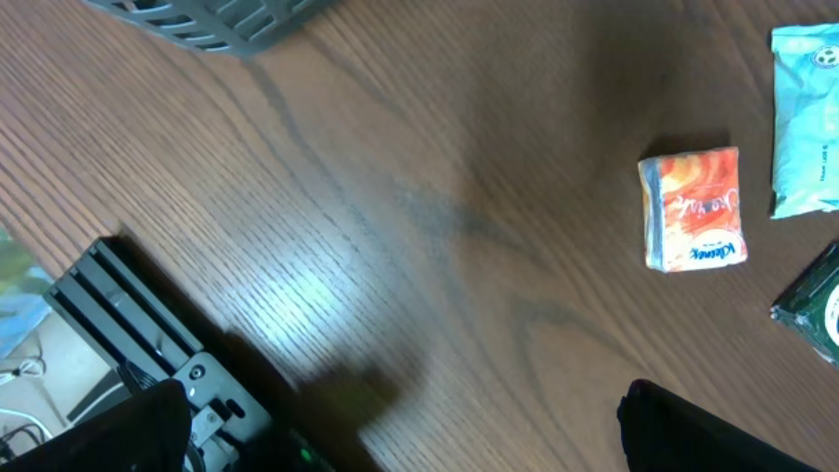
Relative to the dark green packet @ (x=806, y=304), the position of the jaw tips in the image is lower.
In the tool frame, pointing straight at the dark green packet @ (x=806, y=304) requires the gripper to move down.
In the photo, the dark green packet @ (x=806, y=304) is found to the right of the gripper.
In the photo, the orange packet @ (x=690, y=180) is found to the right of the gripper.
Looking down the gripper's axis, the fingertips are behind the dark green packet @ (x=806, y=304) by 172 millimetres.
